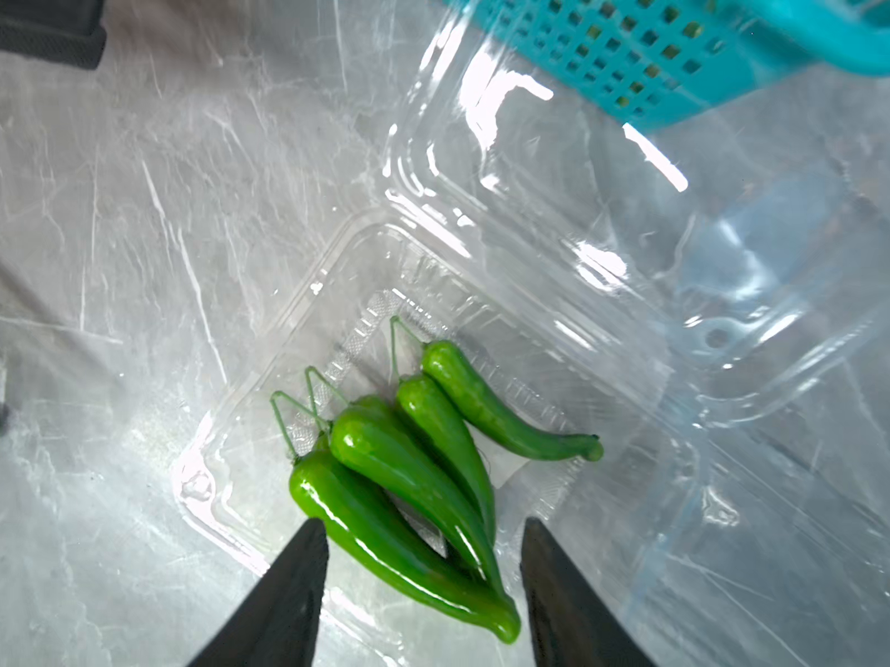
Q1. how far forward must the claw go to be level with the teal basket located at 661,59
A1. 143 mm

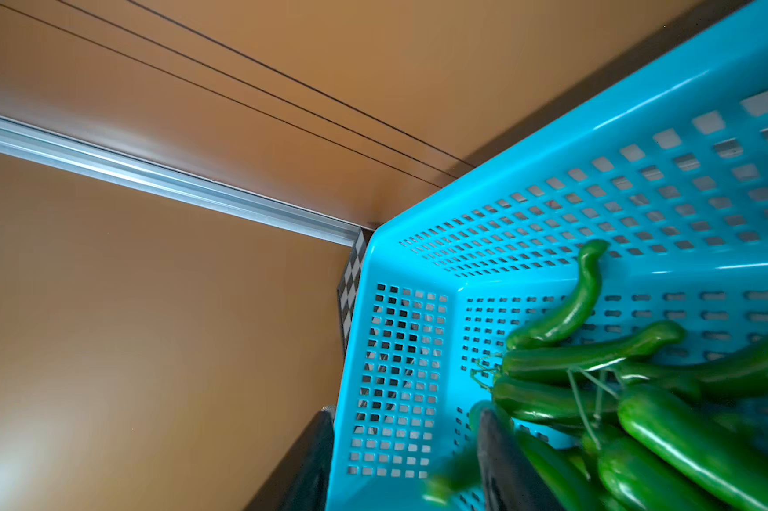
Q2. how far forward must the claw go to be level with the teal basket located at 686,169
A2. 54 mm

